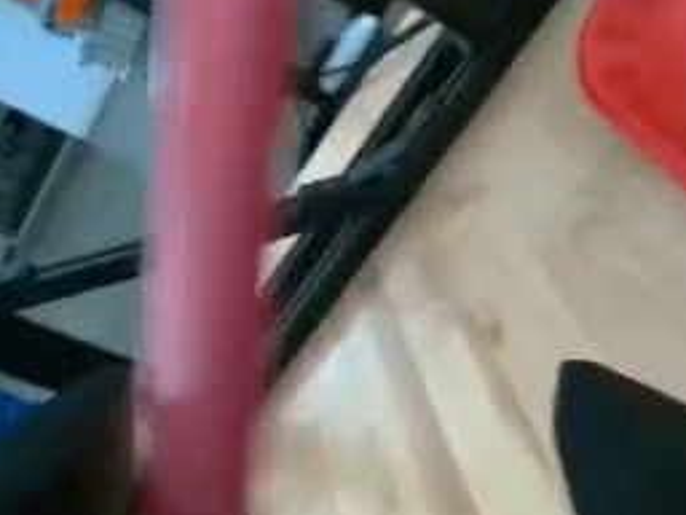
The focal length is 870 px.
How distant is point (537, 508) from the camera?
1.265 feet

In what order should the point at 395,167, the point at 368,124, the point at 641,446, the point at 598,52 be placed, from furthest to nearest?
the point at 368,124 > the point at 395,167 > the point at 598,52 > the point at 641,446

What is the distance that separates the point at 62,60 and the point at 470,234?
4.717 m

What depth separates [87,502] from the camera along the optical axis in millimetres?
83

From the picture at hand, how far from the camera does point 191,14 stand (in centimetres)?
7.9

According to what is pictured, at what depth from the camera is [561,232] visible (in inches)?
17.46

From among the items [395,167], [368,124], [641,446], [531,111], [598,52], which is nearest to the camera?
[641,446]

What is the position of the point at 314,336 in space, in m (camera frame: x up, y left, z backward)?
(-0.057, 0.022, -0.628)

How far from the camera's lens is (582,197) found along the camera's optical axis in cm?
44.0

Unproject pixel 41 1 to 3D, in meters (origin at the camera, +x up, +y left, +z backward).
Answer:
(0.730, 0.861, -2.387)

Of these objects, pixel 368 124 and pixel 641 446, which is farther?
pixel 368 124

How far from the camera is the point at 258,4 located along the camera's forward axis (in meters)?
0.079

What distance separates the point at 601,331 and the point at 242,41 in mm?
343

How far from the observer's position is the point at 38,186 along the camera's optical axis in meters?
4.968

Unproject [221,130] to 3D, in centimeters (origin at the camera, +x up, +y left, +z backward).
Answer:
(1.2, 1.1, -8.0)

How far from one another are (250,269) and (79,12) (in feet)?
8.315

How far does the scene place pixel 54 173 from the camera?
4959mm

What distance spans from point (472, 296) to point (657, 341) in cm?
13.3

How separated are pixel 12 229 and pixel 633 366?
16.621ft

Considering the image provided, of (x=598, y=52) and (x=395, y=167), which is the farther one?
(x=395, y=167)

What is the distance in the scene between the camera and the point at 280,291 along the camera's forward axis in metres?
0.658

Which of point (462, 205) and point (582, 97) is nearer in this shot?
point (582, 97)

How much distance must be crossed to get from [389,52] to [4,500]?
2.156 ft
